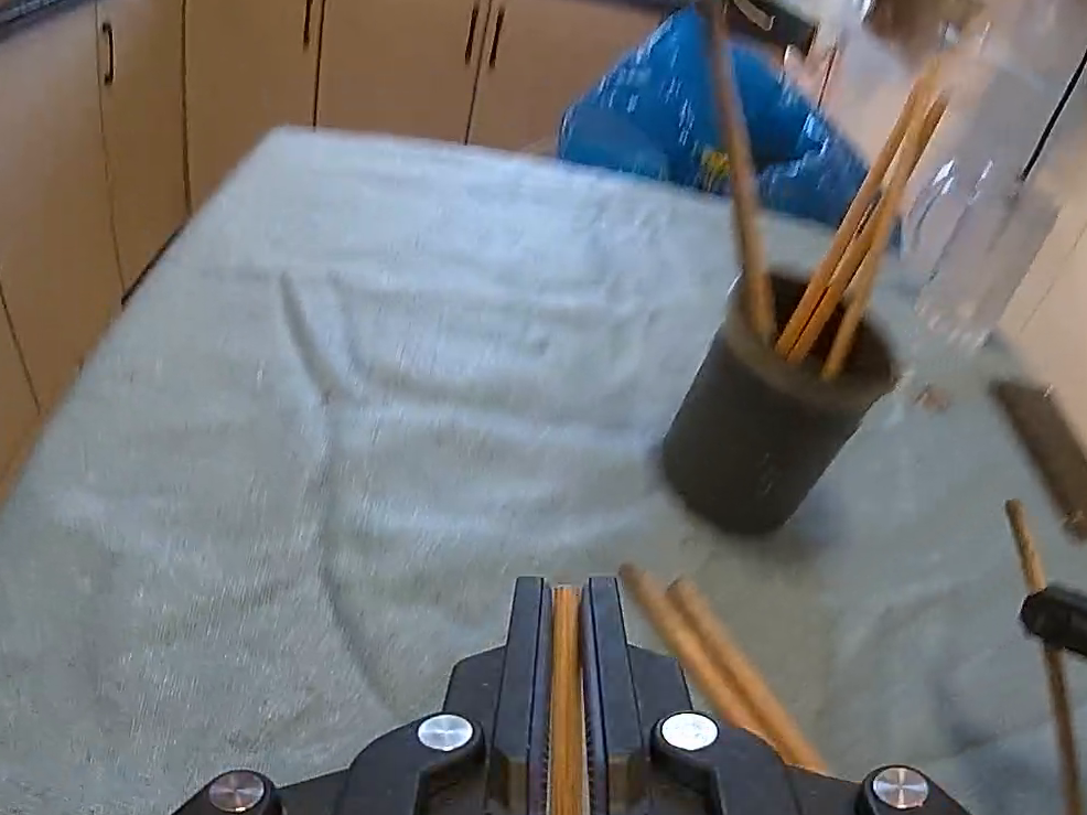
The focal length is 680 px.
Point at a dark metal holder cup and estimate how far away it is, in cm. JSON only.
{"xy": [757, 426], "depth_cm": 27.2}
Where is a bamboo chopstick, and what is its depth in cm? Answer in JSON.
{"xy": [1033, 580], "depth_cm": 21.1}
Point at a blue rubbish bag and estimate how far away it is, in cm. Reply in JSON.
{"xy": [647, 121], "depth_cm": 77.5}
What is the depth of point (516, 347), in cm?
37.4
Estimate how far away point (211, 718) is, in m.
0.192
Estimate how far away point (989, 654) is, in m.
0.290
